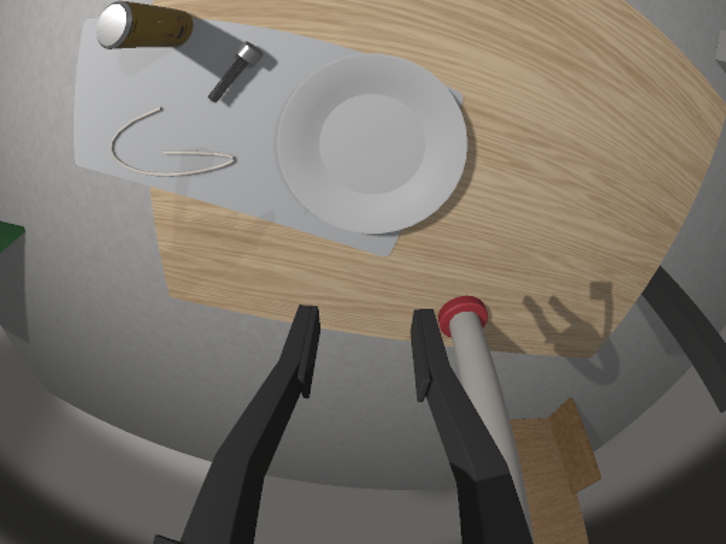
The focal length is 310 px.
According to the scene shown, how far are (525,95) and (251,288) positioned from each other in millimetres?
521

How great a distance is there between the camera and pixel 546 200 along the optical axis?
16.16 inches

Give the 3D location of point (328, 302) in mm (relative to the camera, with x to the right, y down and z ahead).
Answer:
(-60, 53, 538)

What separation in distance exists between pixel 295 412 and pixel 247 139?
2.38 metres

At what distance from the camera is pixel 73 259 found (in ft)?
4.89

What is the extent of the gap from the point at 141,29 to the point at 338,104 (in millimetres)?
250

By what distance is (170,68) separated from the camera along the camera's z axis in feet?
1.00

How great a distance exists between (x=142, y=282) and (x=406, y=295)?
175.7 cm

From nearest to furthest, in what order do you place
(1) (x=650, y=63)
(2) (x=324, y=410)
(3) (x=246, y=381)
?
(1) (x=650, y=63)
(3) (x=246, y=381)
(2) (x=324, y=410)

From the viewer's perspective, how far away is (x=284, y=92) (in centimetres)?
33.8

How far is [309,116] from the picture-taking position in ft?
1.14

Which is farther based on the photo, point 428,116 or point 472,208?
point 472,208

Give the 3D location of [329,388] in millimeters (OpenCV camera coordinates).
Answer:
(-233, 817, 2079)

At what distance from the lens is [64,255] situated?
1.47m

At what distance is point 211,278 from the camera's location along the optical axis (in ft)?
1.69

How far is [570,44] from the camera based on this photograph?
27.2cm

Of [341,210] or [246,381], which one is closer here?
[341,210]
